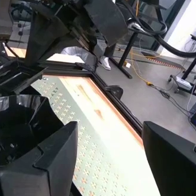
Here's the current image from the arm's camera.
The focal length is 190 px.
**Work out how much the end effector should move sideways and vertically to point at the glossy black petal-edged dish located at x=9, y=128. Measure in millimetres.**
111 left, 58 down

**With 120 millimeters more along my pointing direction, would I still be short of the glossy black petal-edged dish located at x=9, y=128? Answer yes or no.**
no

